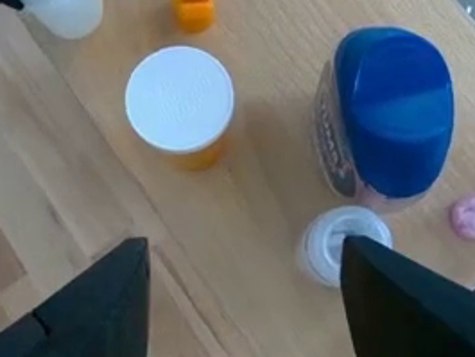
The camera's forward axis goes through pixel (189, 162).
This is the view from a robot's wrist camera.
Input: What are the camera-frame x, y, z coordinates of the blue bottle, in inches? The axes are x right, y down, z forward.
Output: (2.7, -0.9, 8.3)
